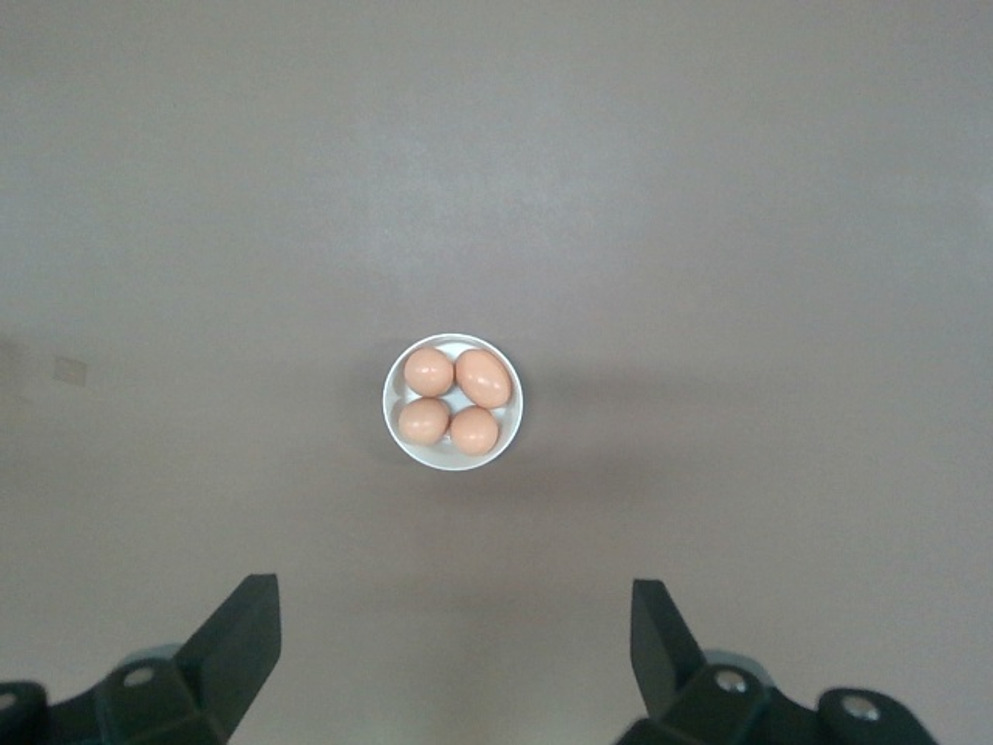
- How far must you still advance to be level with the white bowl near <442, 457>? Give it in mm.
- 358 millimeters
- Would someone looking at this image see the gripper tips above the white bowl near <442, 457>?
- No
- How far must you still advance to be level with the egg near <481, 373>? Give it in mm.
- 349 millimeters
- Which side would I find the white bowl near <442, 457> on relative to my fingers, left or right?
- Left
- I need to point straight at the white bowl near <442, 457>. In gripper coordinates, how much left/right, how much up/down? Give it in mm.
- Left: 36 millimeters / down: 54 millimeters
